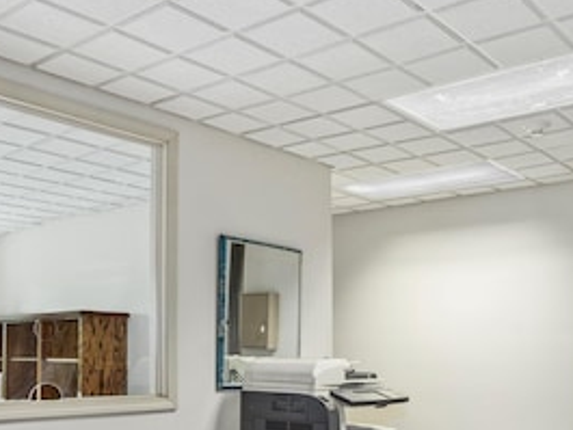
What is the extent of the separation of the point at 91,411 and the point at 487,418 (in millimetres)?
3488

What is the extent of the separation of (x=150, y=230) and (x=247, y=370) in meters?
0.99

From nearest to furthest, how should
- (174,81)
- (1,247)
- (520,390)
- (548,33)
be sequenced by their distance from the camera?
1. (548,33)
2. (174,81)
3. (1,247)
4. (520,390)

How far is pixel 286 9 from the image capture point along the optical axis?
3076mm

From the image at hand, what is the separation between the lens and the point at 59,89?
151 inches

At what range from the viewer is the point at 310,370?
12.9 feet

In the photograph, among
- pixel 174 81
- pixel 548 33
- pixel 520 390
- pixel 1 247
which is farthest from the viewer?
pixel 520 390

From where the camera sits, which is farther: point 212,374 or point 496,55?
point 212,374

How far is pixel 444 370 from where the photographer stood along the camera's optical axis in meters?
6.27

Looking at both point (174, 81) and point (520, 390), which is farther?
point (520, 390)

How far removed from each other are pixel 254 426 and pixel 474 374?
2604mm

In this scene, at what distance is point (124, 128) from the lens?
13.5ft

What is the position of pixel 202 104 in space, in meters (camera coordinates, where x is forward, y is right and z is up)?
(4.19, -0.46, 0.58)

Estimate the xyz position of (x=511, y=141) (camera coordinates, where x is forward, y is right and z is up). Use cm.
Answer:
(482, 141, 44)

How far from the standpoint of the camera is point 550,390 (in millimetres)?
5682

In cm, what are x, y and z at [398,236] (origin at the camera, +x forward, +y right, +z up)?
(675, 100, -21)

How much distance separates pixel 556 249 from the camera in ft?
19.2

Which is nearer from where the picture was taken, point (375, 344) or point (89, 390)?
point (89, 390)

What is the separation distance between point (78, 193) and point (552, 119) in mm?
2902

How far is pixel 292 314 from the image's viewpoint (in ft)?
16.7

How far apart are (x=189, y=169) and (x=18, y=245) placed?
1434 millimetres

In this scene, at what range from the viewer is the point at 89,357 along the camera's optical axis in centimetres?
427

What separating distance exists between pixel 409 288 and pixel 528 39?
3.55 meters
